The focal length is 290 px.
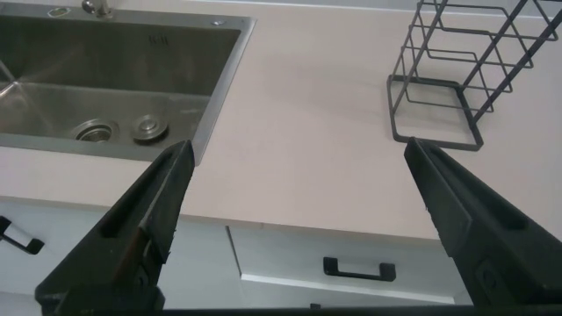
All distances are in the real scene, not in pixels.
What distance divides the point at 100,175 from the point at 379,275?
398 mm

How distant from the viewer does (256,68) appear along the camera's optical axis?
1.665ft

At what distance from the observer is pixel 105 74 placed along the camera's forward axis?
706 mm

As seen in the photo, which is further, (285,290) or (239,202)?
(285,290)

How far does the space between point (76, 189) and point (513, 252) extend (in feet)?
1.287

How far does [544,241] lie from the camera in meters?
0.072

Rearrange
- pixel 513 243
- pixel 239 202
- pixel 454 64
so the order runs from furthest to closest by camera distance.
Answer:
pixel 454 64 → pixel 239 202 → pixel 513 243

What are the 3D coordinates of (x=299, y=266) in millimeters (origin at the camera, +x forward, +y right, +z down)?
(441, 32, 161)

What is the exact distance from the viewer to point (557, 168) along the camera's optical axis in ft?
1.237

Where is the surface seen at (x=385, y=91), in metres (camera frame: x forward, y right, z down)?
(0.472, 0.176, -0.117)

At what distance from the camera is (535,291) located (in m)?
0.063

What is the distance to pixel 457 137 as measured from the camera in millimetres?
405

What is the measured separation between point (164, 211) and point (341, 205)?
25.3 centimetres

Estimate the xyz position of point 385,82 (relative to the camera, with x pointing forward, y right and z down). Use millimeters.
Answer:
(489, 183, -136)

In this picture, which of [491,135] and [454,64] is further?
[454,64]

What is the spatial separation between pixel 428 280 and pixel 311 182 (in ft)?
0.909

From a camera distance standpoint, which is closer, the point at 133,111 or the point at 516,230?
the point at 516,230

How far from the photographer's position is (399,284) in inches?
18.73

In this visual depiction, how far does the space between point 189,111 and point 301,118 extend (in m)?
0.374

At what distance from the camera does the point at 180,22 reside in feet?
2.039

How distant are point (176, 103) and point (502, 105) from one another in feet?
2.203

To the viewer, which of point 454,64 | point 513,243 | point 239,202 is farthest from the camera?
point 454,64

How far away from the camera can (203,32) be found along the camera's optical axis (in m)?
0.613
